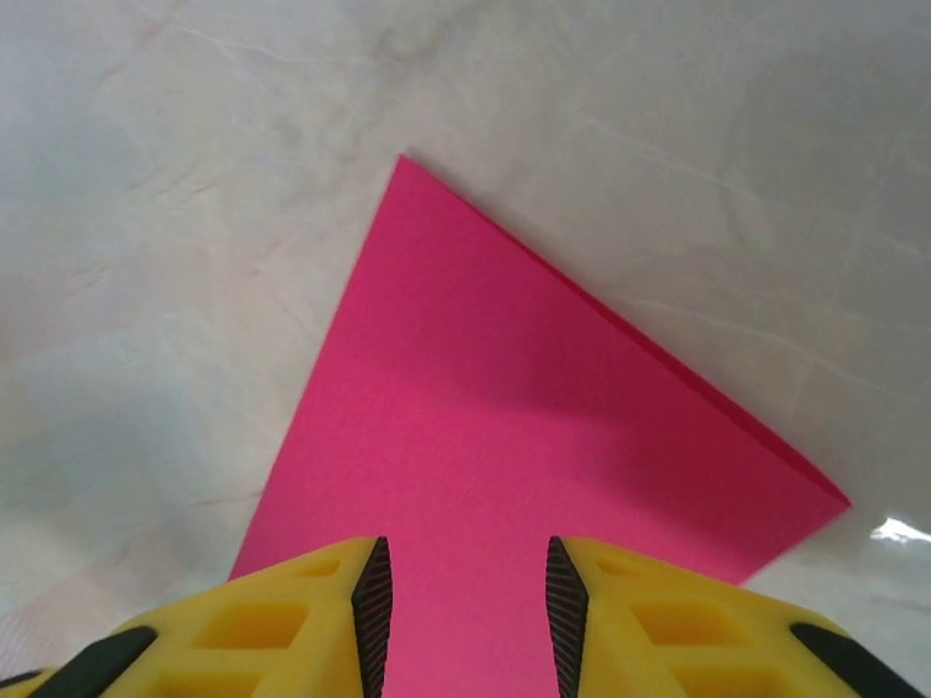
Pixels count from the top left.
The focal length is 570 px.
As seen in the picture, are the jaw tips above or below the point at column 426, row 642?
above
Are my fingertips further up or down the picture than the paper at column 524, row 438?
down
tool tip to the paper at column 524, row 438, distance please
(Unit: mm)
30 millimetres
